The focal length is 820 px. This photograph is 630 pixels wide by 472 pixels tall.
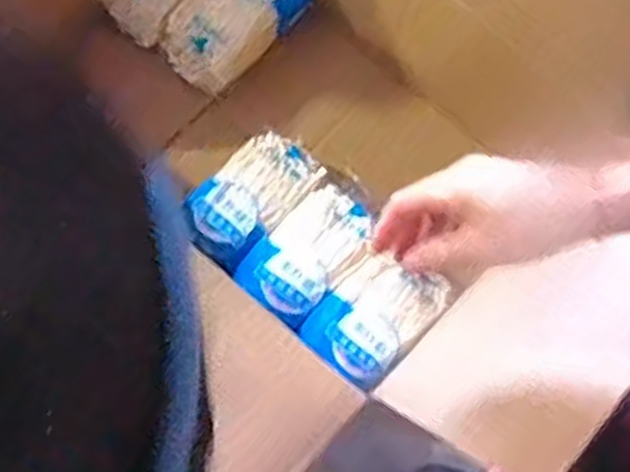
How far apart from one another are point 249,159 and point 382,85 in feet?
0.70

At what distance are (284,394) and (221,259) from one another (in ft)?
0.58

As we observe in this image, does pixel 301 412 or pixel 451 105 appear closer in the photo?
pixel 301 412

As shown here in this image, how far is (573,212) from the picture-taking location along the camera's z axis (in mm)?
443

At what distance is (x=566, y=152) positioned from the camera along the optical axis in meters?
0.85

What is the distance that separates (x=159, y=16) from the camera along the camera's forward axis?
848 mm

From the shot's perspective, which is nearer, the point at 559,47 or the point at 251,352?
the point at 251,352

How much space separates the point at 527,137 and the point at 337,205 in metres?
0.23

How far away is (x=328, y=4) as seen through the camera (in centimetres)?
87.6

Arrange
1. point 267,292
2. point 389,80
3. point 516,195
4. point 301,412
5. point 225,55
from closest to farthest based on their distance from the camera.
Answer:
point 516,195 → point 301,412 → point 267,292 → point 225,55 → point 389,80

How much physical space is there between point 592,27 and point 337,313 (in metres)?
0.35

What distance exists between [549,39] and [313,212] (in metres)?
0.28

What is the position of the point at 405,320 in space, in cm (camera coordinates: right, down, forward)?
(8.1, 7.6, 73.2)

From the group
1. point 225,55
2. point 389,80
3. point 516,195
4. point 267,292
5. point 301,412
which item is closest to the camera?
point 516,195

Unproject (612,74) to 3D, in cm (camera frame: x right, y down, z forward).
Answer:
(28.1, -15.2, 78.9)

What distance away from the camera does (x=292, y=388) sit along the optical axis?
0.61 metres

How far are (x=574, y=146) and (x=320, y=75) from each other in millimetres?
287

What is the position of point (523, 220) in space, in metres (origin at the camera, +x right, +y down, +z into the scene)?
(0.116, -0.008, 0.460)

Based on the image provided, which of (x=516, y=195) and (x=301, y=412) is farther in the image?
(x=301, y=412)

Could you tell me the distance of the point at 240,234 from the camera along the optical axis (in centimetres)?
74.9

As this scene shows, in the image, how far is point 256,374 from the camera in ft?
1.98

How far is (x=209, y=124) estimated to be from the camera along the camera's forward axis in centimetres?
93.5

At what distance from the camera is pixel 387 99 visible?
0.93 metres
